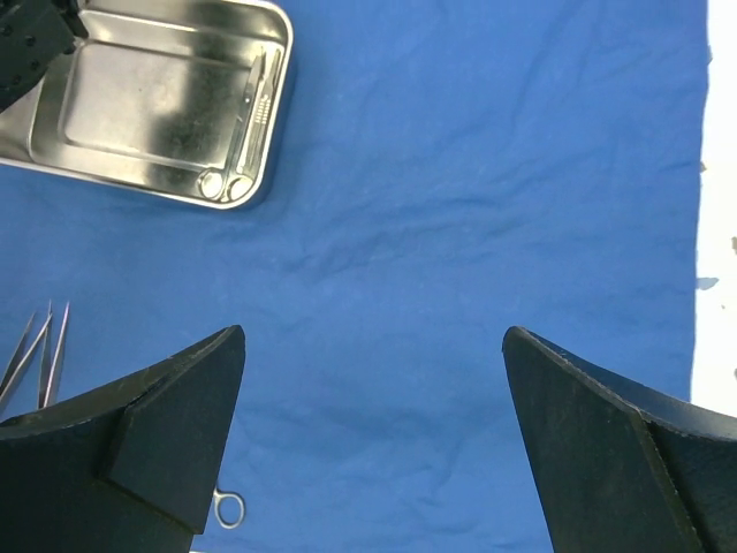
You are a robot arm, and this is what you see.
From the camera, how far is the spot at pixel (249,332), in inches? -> 14.6 inches.
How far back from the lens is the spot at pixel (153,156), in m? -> 0.383 metres.
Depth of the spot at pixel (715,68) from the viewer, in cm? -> 35.1 centimetres.
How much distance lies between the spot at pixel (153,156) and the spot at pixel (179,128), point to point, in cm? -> 3.2 centimetres.
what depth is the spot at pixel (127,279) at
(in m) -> 0.381 metres.
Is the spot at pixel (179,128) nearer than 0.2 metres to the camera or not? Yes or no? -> No.
